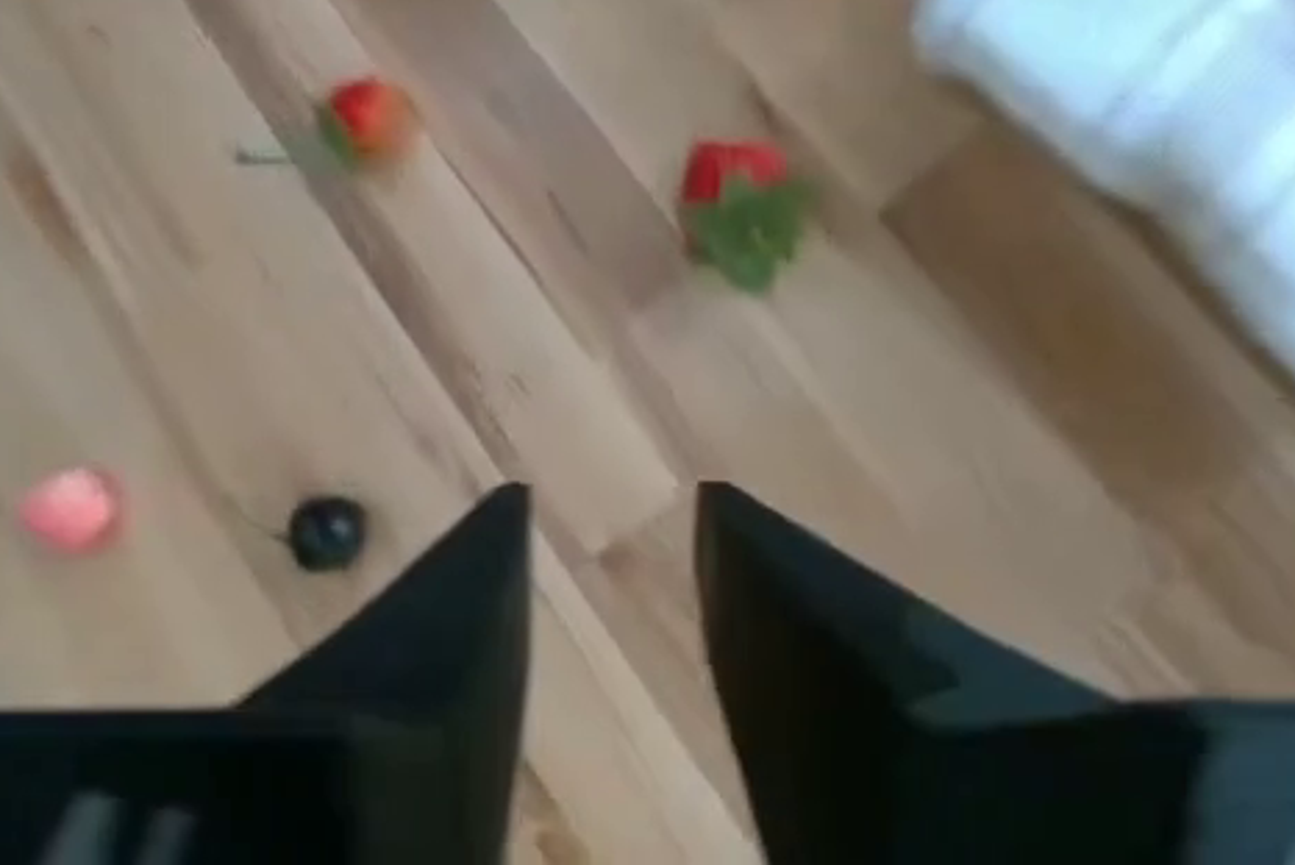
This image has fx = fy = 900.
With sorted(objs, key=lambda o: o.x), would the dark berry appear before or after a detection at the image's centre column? before
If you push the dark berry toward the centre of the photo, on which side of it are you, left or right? left
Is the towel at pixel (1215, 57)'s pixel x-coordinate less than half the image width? no
